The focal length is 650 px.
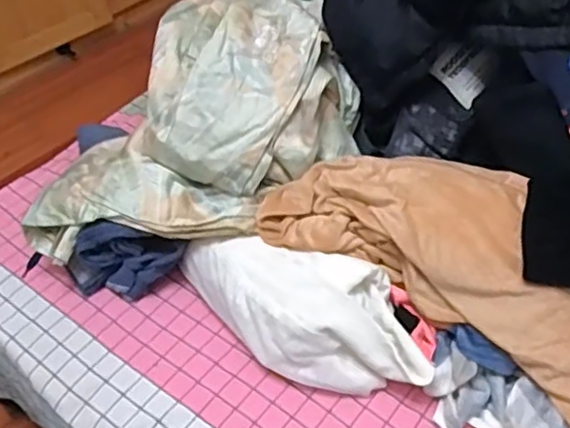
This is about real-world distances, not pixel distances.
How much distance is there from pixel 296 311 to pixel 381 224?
139mm

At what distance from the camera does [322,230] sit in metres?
0.783

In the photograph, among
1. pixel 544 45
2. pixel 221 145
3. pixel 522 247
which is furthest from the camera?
pixel 221 145

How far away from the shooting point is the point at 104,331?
84.1cm

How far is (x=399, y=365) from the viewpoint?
72.5 cm

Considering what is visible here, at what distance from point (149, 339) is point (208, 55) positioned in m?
0.386

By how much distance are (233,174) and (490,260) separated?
0.348 metres

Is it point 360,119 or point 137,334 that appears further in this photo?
point 360,119

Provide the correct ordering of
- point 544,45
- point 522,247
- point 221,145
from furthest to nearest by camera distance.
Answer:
point 221,145, point 544,45, point 522,247

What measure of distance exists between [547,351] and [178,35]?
0.660 metres

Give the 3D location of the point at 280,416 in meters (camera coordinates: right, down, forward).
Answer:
(-0.005, 0.236, 0.749)

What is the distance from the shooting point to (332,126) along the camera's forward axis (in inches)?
34.62

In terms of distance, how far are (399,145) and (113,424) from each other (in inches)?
20.19

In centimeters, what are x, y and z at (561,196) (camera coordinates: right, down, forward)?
(30.2, -1.9, 70.8)

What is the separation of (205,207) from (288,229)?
128mm

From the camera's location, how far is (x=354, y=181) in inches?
31.29

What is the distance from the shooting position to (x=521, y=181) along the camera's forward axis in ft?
2.551

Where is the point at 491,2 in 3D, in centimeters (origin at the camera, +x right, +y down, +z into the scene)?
(24.9, -25.4, 78.4)

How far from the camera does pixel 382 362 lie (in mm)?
732

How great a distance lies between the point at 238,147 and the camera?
85.4 cm

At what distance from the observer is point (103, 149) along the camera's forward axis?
925mm

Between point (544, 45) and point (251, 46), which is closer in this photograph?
point (544, 45)

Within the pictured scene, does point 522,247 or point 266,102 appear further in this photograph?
point 266,102
